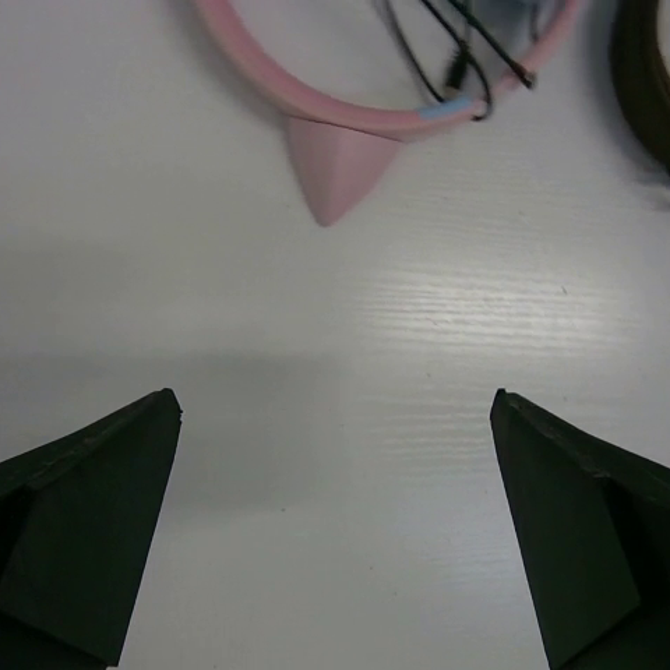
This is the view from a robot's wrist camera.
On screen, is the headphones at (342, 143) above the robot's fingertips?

yes

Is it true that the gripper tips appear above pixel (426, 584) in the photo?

yes

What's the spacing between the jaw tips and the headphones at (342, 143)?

approx 13.3 centimetres

